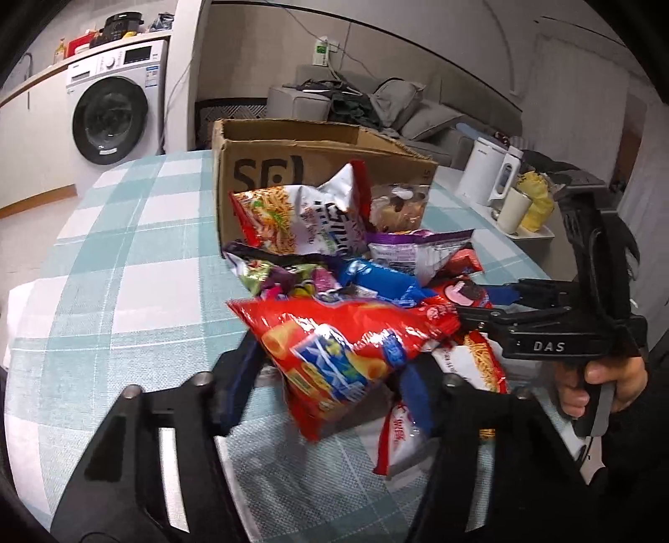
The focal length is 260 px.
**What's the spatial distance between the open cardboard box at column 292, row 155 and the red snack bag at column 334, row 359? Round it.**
17 cm

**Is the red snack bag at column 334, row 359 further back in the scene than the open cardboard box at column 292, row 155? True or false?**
False

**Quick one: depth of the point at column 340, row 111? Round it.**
160 cm

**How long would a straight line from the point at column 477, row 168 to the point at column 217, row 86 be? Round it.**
229 cm

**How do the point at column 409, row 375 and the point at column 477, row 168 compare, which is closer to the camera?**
The point at column 409, row 375

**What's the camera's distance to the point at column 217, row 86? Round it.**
186 cm

